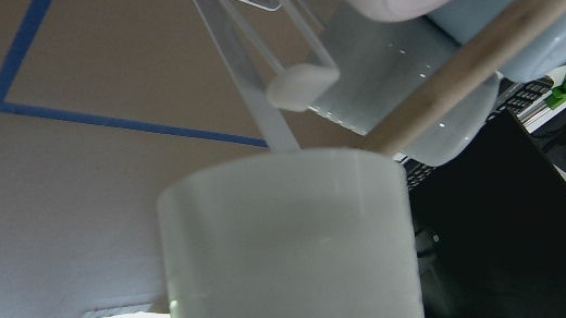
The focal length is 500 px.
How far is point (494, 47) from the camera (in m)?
0.16
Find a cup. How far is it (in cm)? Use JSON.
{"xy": [290, 257], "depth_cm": 10.1}
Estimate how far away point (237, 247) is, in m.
0.10
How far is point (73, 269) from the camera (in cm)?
55.7
